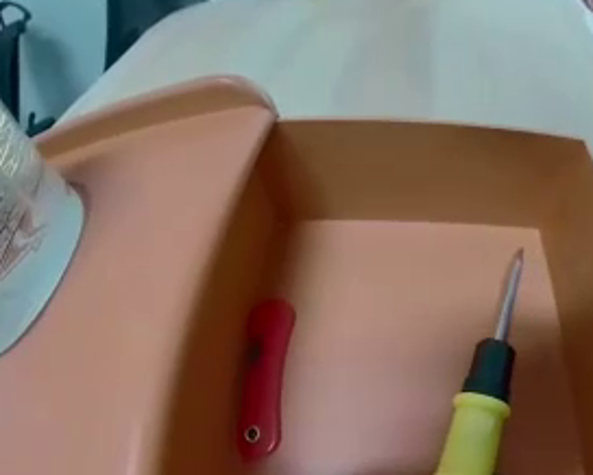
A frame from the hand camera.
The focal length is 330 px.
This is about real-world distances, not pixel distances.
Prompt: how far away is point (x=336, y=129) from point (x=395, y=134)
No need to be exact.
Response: 2 centimeters

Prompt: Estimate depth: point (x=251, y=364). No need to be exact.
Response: 12 centimeters

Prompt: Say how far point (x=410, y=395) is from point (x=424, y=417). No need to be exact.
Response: 1 centimeter

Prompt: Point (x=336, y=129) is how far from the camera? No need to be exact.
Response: 13 centimeters

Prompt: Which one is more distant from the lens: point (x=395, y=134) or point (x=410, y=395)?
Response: point (x=395, y=134)

